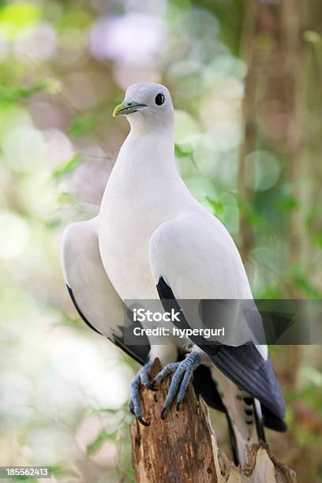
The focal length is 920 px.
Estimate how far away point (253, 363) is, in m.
0.86
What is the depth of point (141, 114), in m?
0.86
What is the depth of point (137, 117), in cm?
86.0
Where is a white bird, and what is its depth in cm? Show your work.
Pixel: (169, 269)
Endpoints: (115, 108), (241, 462)
Size in the image = sqrt((241 - 115)^2 + (462 - 108)^2) = 376 px
Actual size ≈ 35.0 cm
Distance from the camera = focal length * actual size / size in the image = 920 * 35.0 / 376 = 85.6 cm
